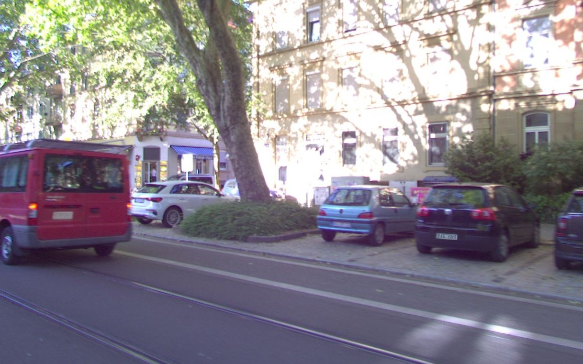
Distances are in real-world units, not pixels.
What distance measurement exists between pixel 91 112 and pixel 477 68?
114ft

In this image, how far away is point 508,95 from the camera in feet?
63.3

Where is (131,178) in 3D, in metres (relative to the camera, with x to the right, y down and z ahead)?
(-2.86, -0.06, 8.53)

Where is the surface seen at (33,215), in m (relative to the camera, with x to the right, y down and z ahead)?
(-4.01, 0.51, 7.39)

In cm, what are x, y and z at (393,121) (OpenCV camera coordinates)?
(488, -282, 2290)

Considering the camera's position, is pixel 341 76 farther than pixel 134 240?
Yes

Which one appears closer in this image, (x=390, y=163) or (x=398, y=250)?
(x=398, y=250)

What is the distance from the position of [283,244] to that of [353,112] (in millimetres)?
14284

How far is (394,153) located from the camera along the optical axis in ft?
75.7

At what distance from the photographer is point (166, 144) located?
126ft

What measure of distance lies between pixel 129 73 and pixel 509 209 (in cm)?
2780

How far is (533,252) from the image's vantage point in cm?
1033

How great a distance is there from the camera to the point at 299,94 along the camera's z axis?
26852 mm

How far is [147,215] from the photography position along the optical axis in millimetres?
8700

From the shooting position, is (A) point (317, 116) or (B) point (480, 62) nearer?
(B) point (480, 62)

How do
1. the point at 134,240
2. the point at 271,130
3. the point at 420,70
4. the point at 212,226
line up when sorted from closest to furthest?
1. the point at 134,240
2. the point at 212,226
3. the point at 420,70
4. the point at 271,130

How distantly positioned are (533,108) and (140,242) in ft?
54.1

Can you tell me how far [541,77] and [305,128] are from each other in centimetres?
1195

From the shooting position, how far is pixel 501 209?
8.71m

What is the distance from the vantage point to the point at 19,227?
26.9 ft

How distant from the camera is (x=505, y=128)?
19523 millimetres

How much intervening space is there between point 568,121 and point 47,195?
1799cm

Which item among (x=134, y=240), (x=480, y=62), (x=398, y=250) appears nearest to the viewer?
(x=134, y=240)
